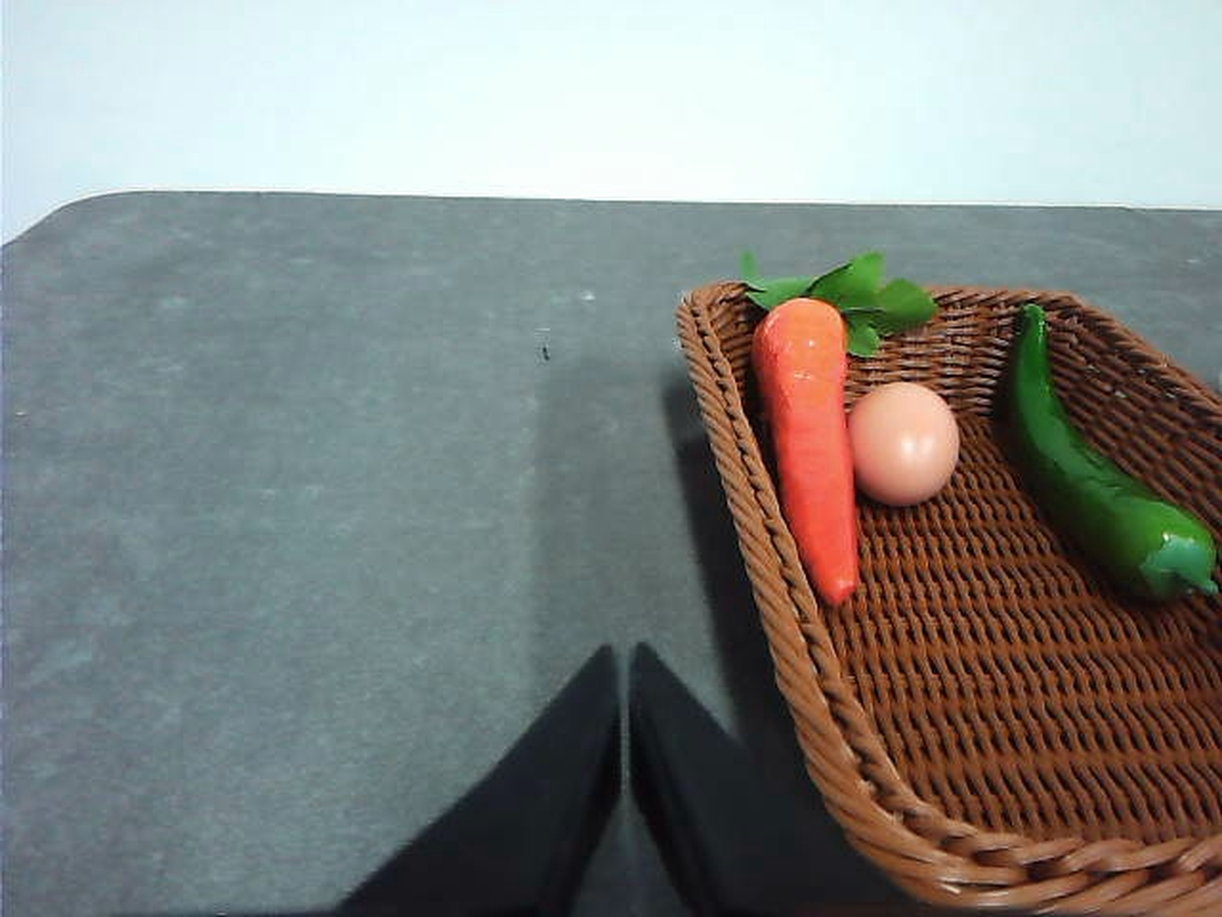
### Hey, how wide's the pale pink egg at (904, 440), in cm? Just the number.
4.1

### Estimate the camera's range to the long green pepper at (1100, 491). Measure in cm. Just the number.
31.2

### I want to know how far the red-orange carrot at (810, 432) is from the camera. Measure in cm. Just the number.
32.5

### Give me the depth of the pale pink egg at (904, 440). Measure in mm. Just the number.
326

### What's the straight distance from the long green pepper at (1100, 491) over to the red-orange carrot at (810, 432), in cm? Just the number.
10.4

